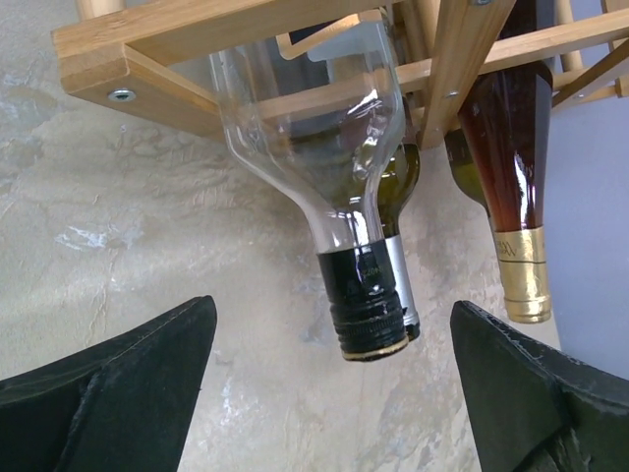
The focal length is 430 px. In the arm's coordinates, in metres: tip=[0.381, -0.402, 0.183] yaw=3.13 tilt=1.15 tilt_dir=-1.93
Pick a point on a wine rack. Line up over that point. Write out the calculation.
Wine rack: pixel (117, 49)
Going straight down, the gripper lands at: (186, 312)
Error right in the picture ≈ -0.075 m
Error up in the picture ≈ 0.064 m
Picture right, in the arm's axes = (cos(yaw), sin(yaw)) = (cos(3.13), sin(3.13)) = (-1.000, 0.012)
Picture up, in the arm's axes = (-sin(yaw), cos(yaw)) = (-0.012, -1.000)
Move = error right * picture right + error up * picture up = -0.075 * (-1.000, 0.012) + 0.064 * (-0.012, -1.000) = (0.074, -0.065) m
Goal = tip + move = (0.381, -0.402) + (0.074, -0.065) = (0.455, -0.467) m
Distance to move = sqrt(0.074^2 + (-0.065)^2) = 0.098 m
Lined up before the move (within 0.02 m)? 0.098 >= 0.02, so no
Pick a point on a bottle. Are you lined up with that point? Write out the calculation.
Bottle: pixel (505, 110)
Going straight down, the gripper lands at: (186, 312)
Error right in the picture ≈ 0.129 m
Error up in the picture ≈ 0.119 m
Picture right, in the arm's axes = (cos(yaw), sin(yaw)) = (cos(3.13), sin(3.13)) = (-1.000, 0.012)
Picture up, in the arm's axes = (-sin(yaw), cos(yaw)) = (-0.012, -1.000)
Move = error right * picture right + error up * picture up = 0.129 * (-1.000, 0.012) + 0.119 * (-0.012, -1.000) = (-0.130, -0.117) m
Goal = tip + move = (0.381, -0.402) + (-0.130, -0.117) = (0.251, -0.519) m
Distance to move = sqrt((-0.130)^2 + (-0.117)^2) = 0.175 m
Lined up (within 0.02 m)? 0.175 >= 0.02, so no
